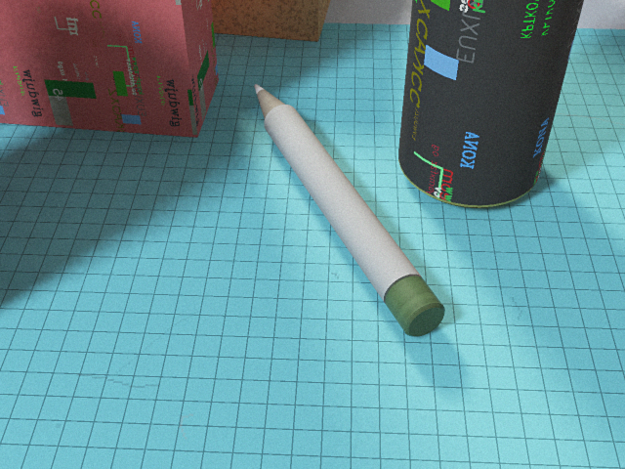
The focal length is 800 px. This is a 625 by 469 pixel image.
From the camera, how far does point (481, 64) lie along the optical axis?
24.5 cm

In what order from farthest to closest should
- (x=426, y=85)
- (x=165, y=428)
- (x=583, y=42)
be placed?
(x=583, y=42) > (x=426, y=85) > (x=165, y=428)

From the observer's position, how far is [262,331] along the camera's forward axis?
0.820 feet

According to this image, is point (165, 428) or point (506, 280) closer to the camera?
point (165, 428)

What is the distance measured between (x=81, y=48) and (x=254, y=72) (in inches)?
3.26

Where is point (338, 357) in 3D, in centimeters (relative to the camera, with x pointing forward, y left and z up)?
(24.3, -0.8, -3.7)

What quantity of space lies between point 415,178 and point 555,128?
0.074m

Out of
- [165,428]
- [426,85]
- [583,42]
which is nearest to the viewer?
[165,428]

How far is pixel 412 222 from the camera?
0.285 meters

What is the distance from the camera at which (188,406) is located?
23.0 cm

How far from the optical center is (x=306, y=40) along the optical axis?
0.373 metres

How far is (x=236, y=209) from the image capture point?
0.290 metres

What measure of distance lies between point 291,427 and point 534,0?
0.140 meters

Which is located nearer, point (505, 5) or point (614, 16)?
point (505, 5)

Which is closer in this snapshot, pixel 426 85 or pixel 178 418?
pixel 178 418

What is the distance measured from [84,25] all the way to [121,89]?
28 mm

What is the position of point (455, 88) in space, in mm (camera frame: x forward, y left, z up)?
(254, -45, 46)

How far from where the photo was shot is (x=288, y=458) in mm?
218

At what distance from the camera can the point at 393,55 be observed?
0.365m

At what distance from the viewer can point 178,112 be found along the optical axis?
0.312m

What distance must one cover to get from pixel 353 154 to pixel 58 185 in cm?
11.2

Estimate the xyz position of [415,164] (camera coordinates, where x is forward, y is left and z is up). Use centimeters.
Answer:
(28.7, -3.7, 2.5)

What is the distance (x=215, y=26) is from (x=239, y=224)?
131 mm
